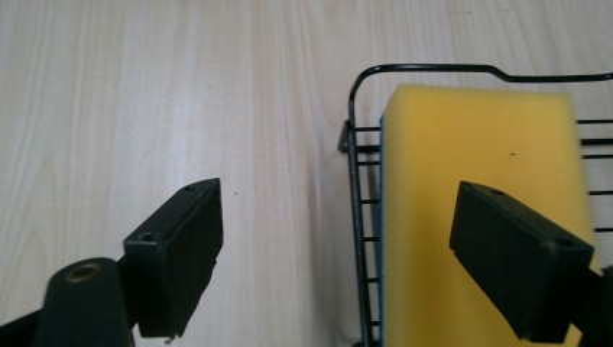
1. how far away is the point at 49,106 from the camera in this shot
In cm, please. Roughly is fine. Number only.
19
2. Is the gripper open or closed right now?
It's open.
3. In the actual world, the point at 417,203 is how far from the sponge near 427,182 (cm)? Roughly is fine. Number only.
1
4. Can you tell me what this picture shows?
A black gripper's two fingers reach over a pale wood-grain surface, with a yellow foam block sitting in a black wire rack on the right.
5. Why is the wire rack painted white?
The wire rack is actually black, not white.
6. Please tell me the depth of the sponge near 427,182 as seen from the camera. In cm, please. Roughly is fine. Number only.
12
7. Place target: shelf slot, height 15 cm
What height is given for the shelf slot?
The shelf slot's height is given as 15 cm.
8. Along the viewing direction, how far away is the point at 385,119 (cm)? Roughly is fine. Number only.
14
